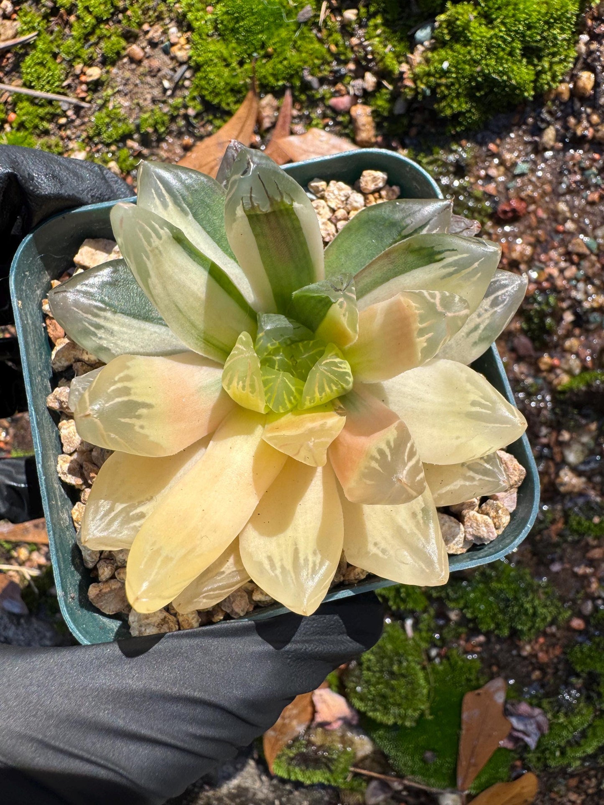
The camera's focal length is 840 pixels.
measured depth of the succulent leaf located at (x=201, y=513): 12.9 centimetres
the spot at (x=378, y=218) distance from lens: 13.9 centimetres
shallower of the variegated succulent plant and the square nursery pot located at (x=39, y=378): the variegated succulent plant
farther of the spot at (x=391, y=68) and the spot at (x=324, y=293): the spot at (x=391, y=68)
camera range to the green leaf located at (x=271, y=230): 12.7 centimetres
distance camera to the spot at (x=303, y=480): 13.5 centimetres
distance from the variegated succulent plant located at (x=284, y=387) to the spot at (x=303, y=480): 1.6 centimetres
